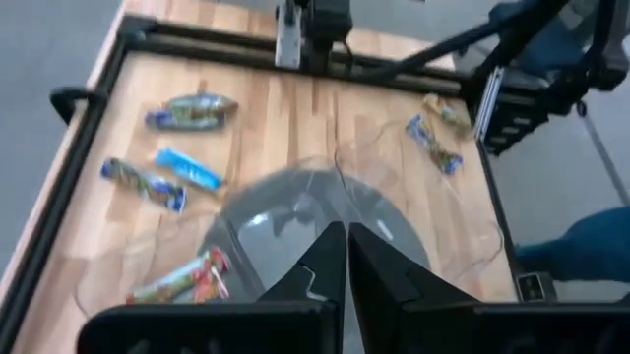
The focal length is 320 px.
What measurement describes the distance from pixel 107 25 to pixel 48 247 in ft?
5.47

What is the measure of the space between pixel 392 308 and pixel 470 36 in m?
0.65

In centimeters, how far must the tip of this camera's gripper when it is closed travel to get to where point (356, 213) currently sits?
44.6

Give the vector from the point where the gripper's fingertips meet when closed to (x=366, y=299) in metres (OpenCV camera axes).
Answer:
(0.002, 0.011, -0.029)

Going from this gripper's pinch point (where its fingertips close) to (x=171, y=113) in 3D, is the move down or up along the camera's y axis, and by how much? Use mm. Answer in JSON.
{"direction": "up", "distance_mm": 131}

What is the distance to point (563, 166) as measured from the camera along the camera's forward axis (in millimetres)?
1869

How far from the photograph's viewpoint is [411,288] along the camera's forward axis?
6.2 cm

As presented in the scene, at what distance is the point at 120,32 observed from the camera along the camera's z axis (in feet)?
1.96

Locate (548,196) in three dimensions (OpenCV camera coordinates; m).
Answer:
(1.275, 0.090, 1.743)

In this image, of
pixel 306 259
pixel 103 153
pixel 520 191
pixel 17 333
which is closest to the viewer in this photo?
pixel 306 259

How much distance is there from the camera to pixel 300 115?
62.0 centimetres

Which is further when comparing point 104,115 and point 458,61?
point 458,61

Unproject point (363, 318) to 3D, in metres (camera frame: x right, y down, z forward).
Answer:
(0.012, 0.036, 0.083)

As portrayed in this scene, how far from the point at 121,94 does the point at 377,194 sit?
1.599ft

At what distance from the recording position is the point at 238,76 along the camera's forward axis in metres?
0.63

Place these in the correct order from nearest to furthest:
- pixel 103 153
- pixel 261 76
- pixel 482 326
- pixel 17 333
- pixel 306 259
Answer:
pixel 482 326 < pixel 306 259 < pixel 17 333 < pixel 103 153 < pixel 261 76

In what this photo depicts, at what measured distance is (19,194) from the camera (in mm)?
1213

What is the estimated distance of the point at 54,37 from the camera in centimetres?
153.7

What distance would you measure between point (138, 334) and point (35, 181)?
1.63 m

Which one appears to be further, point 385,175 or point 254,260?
point 385,175

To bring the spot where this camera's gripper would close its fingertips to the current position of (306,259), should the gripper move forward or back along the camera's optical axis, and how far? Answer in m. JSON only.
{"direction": "back", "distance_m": 0.033}

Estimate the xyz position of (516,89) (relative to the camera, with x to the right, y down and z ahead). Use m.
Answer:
(0.486, -0.220, 0.773)

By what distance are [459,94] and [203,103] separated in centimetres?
55.5

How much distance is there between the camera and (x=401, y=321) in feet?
0.19

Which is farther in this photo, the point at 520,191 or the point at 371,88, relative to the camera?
the point at 520,191

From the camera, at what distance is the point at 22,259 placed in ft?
1.34

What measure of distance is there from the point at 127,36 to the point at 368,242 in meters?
0.69
